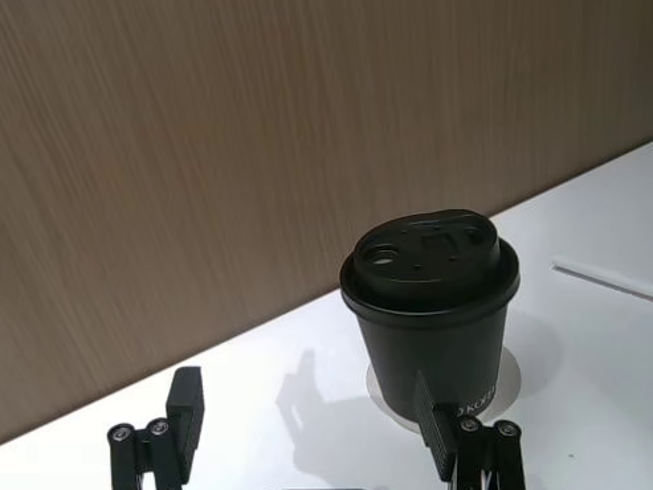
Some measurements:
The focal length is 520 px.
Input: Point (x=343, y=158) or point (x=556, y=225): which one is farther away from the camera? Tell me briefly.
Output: Point (x=556, y=225) lies farther out.
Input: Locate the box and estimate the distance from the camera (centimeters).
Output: I can't spot any box.
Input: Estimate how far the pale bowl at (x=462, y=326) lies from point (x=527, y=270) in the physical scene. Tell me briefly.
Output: I can't spot any pale bowl.
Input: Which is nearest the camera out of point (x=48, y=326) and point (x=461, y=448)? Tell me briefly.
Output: Closer: point (x=461, y=448)
